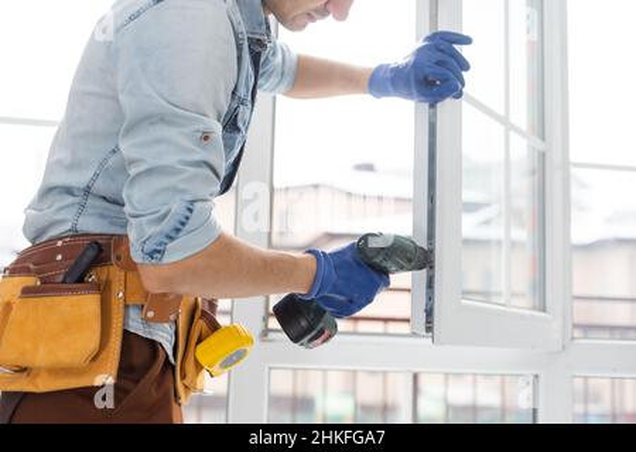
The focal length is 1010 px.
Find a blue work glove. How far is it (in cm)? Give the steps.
Position in the image: (426, 71)
Edges: (371, 93), (471, 43)
Size in the image = √((471 − 371)² + (93 − 43)²) = 112 px
True size ≈ 16.0 cm
Depth = focal length × true size / size in the image = 1010 × 16.0 / 112 = 144.3 cm
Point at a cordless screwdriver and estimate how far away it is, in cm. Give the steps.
Position in the image: (371, 254)
Edges: (286, 334), (413, 240)
Size in the image = √((413 − 286)² + (334 − 240)²) = 158 px
True size ≈ 21.4 cm
Depth = focal length × true size / size in the image = 1010 × 21.4 / 158 = 136.8 cm
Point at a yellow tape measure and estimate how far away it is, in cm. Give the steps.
Position in the image: (225, 349)
Edges: (201, 365), (249, 332)
Size in the image = √((249 − 201)² + (365 − 332)²) = 58 px
True size ≈ 7.6 cm
Depth = focal length × true size / size in the image = 1010 × 7.6 / 58 = 132.3 cm
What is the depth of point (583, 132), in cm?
205.1
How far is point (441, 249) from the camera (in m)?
1.390
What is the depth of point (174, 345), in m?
1.302
